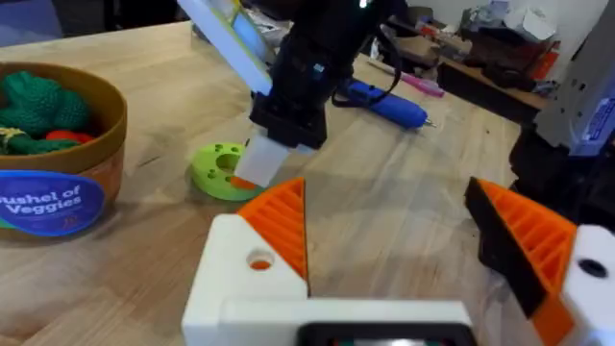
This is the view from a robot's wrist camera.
> Give me the direct distance from the bucket located at (58, 163) to pixel (567, 308). Report lengths in centimetres. Format: JSON
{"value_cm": 28}
> Please tell me the depth of pixel (99, 49) as seen from the camera. Report lengths in centimetres. Format: JSON
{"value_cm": 57}
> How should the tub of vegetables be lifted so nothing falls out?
Grip it firmly by its sides and keep it upright.
> The bucket located at (58, 163) vs pixel (496, 53): is the first one nearer the camera? Format: JSON
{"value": true}
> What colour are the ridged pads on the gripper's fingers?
Orange
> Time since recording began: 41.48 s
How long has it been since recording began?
41.48 s
> If I'm looking through this camera, how far away is pixel (567, 308) (centimetres)? Format: JSON
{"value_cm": 10}
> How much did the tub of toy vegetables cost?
I can't tell its price from the photo.
